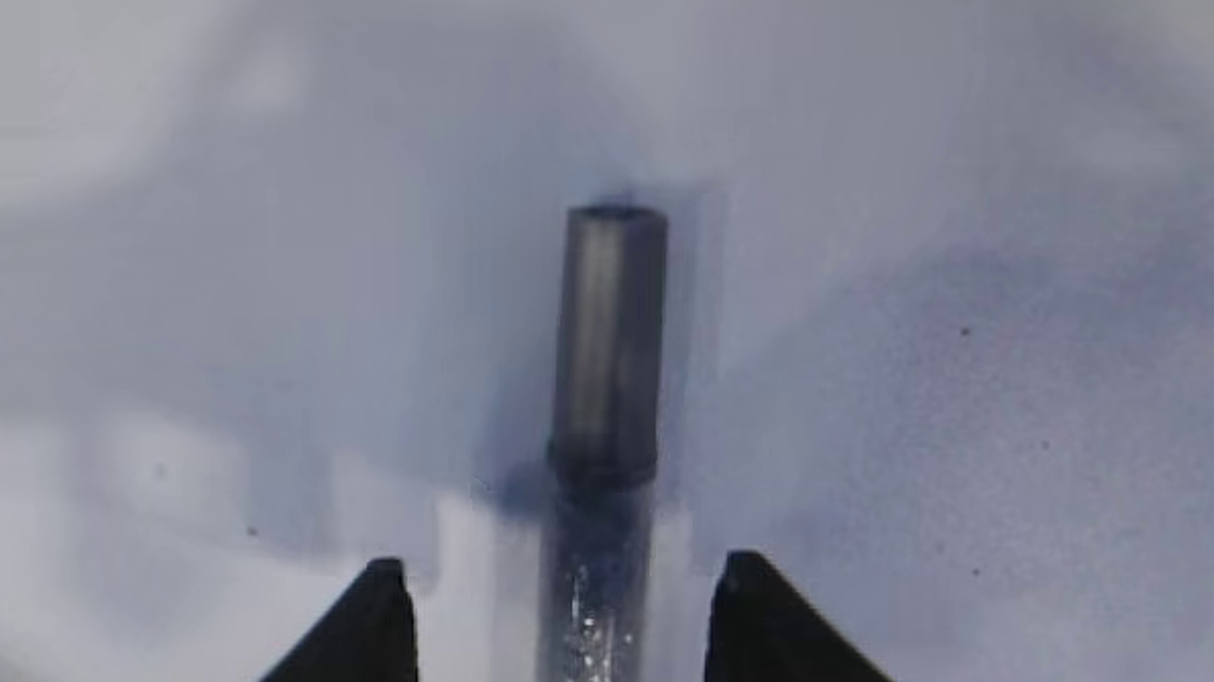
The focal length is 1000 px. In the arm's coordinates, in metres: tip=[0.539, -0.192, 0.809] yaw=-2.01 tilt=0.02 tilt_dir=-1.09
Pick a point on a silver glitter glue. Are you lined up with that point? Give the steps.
Silver glitter glue: pixel (599, 536)
Going straight down, the gripper lands at: (556, 567)
Gap right in the image ≈ 0.006 m
Gap up in the image ≈ 0.004 m
Image right, in the arm's axes = (cos(yaw), sin(yaw)) = (cos(-2.01), sin(-2.01)) = (-0.425, -0.905)
Image up, in the arm's axes = (-sin(yaw), cos(yaw)) = (0.905, -0.425)
Move = gap right × image right + gap up × image up = 0.006 × (-0.425, -0.905) + 0.004 × (0.905, -0.425) = (0.001, -0.007) m
Target = tip + move = (0.539, -0.192) + (0.001, -0.007) = (0.540, -0.199) m
Length of the move = √(0.001² + (-0.007)²) = 0.007 m
Lined up (within 0.02 m)? 0.007 < 0.02, so yes
